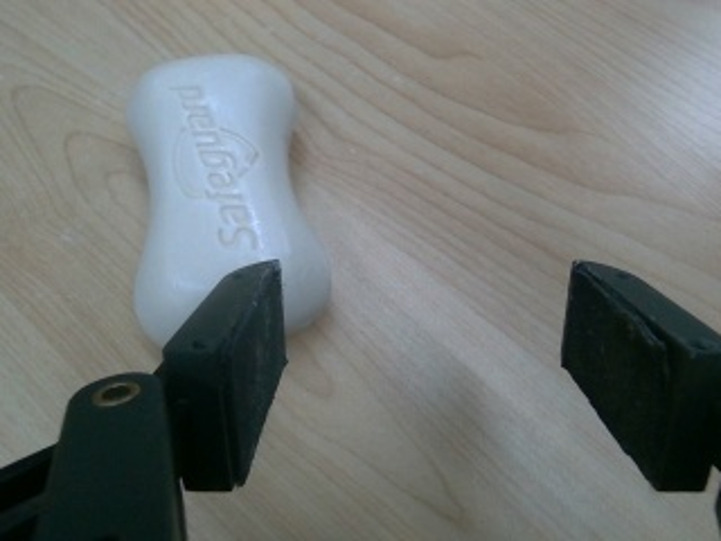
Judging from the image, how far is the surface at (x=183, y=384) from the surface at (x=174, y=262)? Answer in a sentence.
They're about 6.1 centimeters apart.

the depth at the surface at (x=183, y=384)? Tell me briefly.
6.9 centimeters.

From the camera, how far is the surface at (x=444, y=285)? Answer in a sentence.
That's 15.2 centimeters.

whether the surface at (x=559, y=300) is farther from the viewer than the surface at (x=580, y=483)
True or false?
True

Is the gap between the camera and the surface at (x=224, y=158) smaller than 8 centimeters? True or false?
False

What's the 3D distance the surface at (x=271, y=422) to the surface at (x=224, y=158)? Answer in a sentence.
My estimate is 7.2 centimeters.

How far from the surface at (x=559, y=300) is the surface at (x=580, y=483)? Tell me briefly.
About 5.3 centimeters.

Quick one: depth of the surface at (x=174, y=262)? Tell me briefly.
Approximately 12.3 centimeters.

